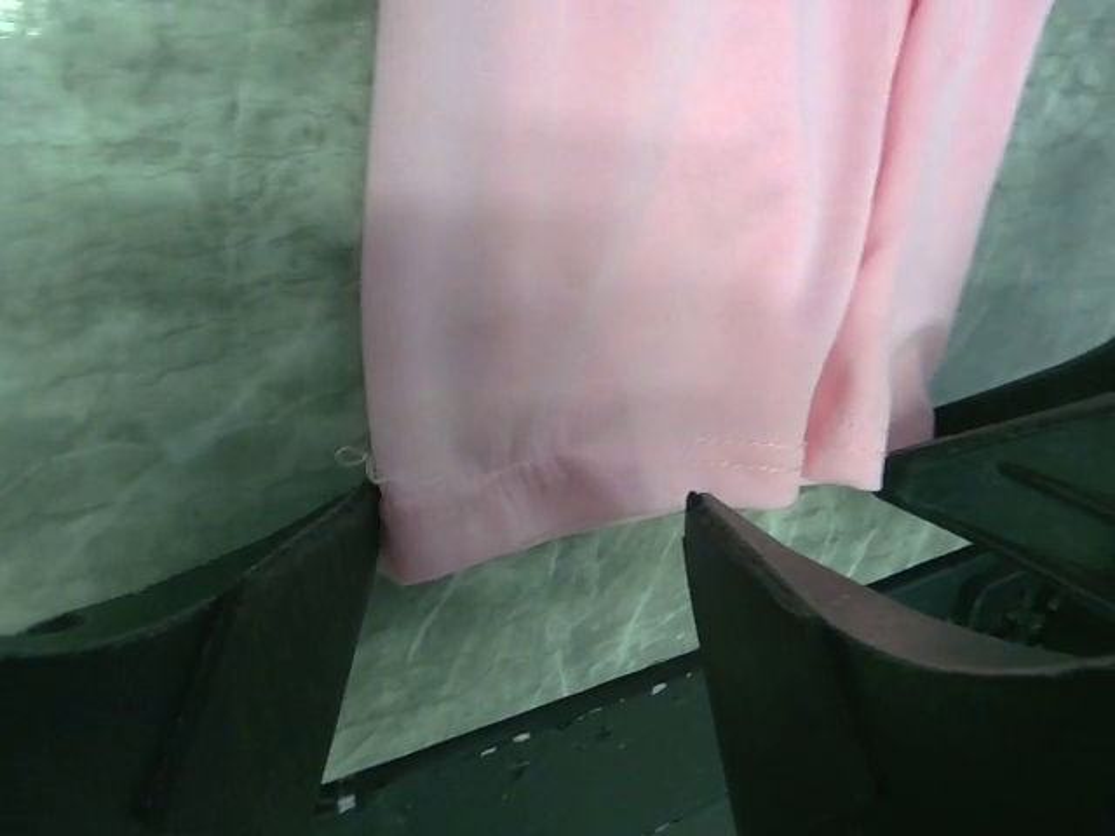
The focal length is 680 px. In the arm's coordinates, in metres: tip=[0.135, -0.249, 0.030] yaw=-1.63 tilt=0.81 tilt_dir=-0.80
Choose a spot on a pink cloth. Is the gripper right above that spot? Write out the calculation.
Pink cloth: pixel (671, 239)
Spot straight below the gripper: (502, 486)
Error right in the picture ~ 0.052 m
Error up in the picture ~ 0.054 m
Picture right, in the arm's axes = (cos(yaw), sin(yaw)) = (cos(-1.63), sin(-1.63)) = (-0.059, -0.998)
Picture up, in the arm's axes = (-sin(yaw), cos(yaw)) = (0.998, -0.059)
Move = error right * picture right + error up * picture up = 0.052 * (-0.059, -0.998) + 0.054 * (0.998, -0.059) = (0.051, -0.055) m
New position = tip + move = (0.135, -0.249) + (0.051, -0.055) = (0.186, -0.304) m
Distance to move = sqrt(0.051**2 + (-0.055)**2) = 0.075 m
Lined up (within 0.02 m)? 0.075 >= 0.02, so no
